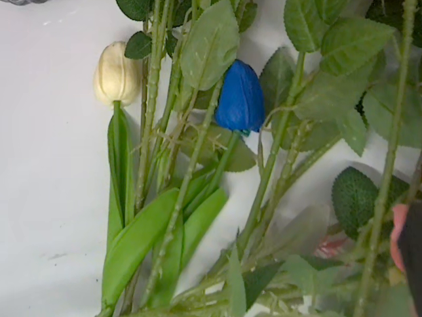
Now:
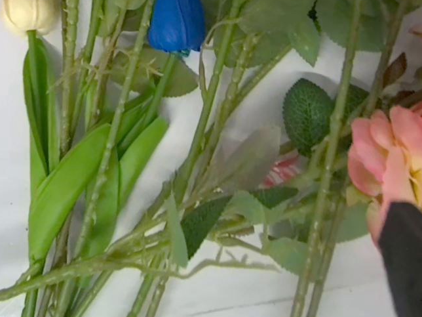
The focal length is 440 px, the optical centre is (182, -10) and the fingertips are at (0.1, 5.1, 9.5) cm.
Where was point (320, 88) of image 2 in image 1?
[366, 177]
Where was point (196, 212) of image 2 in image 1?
[252, 274]
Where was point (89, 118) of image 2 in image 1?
[161, 181]
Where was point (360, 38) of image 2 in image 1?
[402, 133]
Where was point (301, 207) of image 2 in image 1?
[348, 283]
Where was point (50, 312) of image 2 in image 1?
out of view
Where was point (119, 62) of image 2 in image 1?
[189, 135]
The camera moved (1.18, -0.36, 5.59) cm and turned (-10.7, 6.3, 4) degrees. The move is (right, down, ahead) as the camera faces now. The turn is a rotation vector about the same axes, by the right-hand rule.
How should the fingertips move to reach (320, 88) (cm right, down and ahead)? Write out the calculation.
In image 1: (366, 177)
Lens distortion: small, but non-square pixels can throw off triangulation
Depth ≈ 24.3 cm
Right of the camera ≈ 7.7 cm
Down from the camera ≈ 5.1 cm
From the fingertips = (right, down, depth) − fingertips = (7.7, 5.1, 24.3) − (0.1, 5.1, 9.5) = (7.6, 0.0, 14.8) cm
Would the fingertips close on that exact spot? no
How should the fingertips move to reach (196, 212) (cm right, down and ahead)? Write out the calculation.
In image 1: (252, 274)
Lens distortion: small, but non-square pixels can throw off triangulation
Depth ≈ 20.8 cm
Right of the camera ≈ 0.7 cm
Down from the camera ≈ 9.8 cm
From the fingertips = (right, down, depth) − fingertips = (0.7, 9.8, 20.8) − (0.1, 5.1, 9.5) = (0.6, 4.7, 11.3) cm
Would the fingertips close on that exact spot? no
